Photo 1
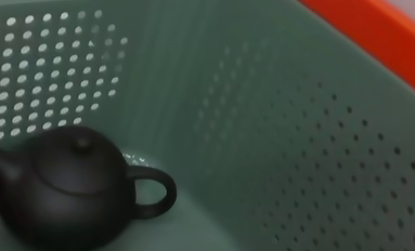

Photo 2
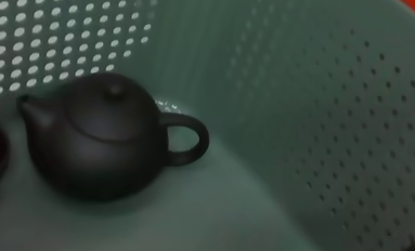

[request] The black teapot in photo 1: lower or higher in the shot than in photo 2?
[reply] lower
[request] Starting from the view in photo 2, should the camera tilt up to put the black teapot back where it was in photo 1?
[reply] yes
